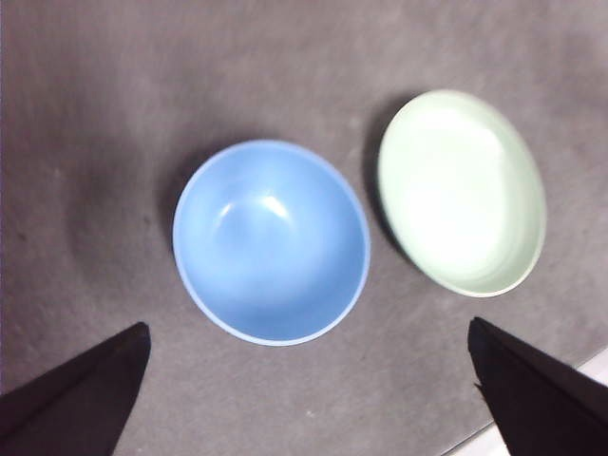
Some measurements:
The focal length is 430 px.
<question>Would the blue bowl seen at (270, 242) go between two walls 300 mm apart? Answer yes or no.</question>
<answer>yes</answer>
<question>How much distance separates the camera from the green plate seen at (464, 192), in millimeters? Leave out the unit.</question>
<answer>433</answer>
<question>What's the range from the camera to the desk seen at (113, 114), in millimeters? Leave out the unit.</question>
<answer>309</answer>
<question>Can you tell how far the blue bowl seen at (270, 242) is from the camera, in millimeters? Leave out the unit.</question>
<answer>332</answer>
